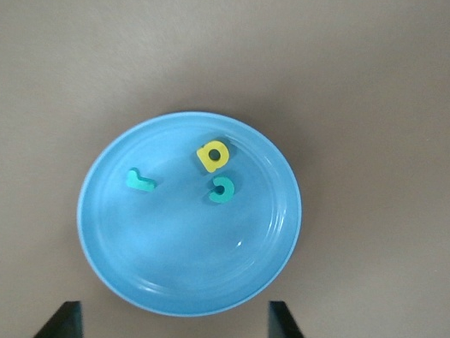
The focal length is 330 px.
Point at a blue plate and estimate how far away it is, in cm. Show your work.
Pixel: (180, 252)
Edges: (77, 214), (300, 214)
Span in the image = 300 - 77 = 223 px
Actual span ≈ 19.6 cm
Depth = focal length · actual span / span in the image = 330 · 19.6 / 223 = 29.0 cm
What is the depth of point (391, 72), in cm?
28.9
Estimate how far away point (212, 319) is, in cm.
35.5
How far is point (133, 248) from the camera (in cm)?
31.2
